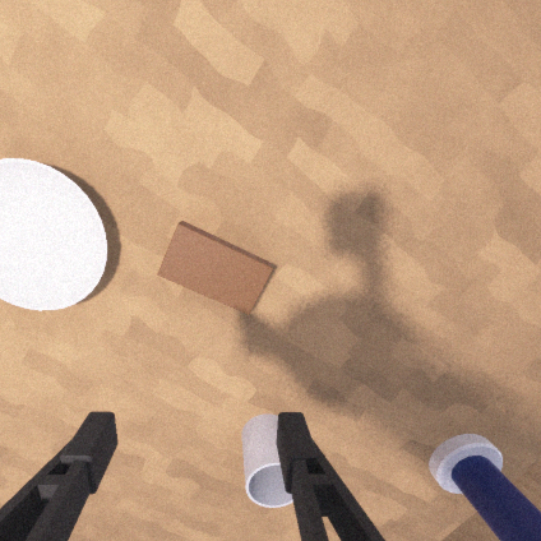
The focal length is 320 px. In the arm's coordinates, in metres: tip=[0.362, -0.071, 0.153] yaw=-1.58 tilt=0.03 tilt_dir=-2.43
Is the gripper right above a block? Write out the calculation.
Block: at (214, 268)
Going straight down, the gripper lands at: (213, 276)
Gap right in the picture ≈ 0.001 m
Gap up in the picture ≈ 0.008 m
Picture right, in the arm's axes = (cos(yaw), sin(yaw)) = (cos(-1.58), sin(-1.58)) = (-0.009, -1.000)
Picture up, in the arm's axes = (-sin(yaw), cos(yaw)) = (1.000, -0.009)
Move = gap right * picture right + gap up * picture up = 0.001 * (-0.009, -1.000) + 0.008 * (1.000, -0.009) = (0.008, -0.001) m
Goal = tip + move = (0.362, -0.071) + (0.008, -0.001) = (0.370, -0.072) m
Length of the move = sqrt(0.008^2 + (-0.001)^2) = 0.008 m
Lined up (within 0.02 m)? 0.008 < 0.02, so yes
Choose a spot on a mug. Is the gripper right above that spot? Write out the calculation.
Mug: at (260, 457)
Going straight down, the gripper lands at: (213, 276)
Gap right in the picture ≈ 0.053 m
Gap up in the picture ≈ -0.195 m
Picture right, in the arm's axes = (cos(yaw), sin(yaw)) = (cos(-1.58), sin(-1.58)) = (-0.009, -1.000)
Picture up, in the arm's axes = (-sin(yaw), cos(yaw)) = (1.000, -0.009)
Move = gap right * picture right + gap up * picture up = 0.053 * (-0.009, -1.000) + (-0.195) * (1.000, -0.009) = (-0.195, -0.051) m
Goal = tip + move = (0.362, -0.071) + (-0.195, -0.051) = (0.167, -0.122) m
Length of the move = sqrt((-0.195)^2 + (-0.051)^2) = 0.202 m
Lined up (within 0.02 m)? 0.202 >= 0.02, so no
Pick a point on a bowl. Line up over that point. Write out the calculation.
Bowl: at (28, 234)
Going straight down, the gripper lands at: (213, 276)
Gap right in the picture ≈ -0.187 m
Gap up in the picture ≈ 0.034 m
Picture right, in the arm's axes = (cos(yaw), sin(yaw)) = (cos(-1.58), sin(-1.58)) = (-0.009, -1.000)
Picture up, in the arm's axes = (-sin(yaw), cos(yaw)) = (1.000, -0.009)
Move = gap right * picture right + gap up * picture up = -0.187 * (-0.009, -1.000) + 0.034 * (1.000, -0.009) = (0.036, 0.187) m
Goal = tip + move = (0.362, -0.071) + (0.036, 0.187) = (0.398, 0.116) m
Length of the move = sqrt(0.036^2 + 0.187^2) = 0.190 m
Lined up before the move (within 0.02 m)? 0.190 >= 0.02, so no
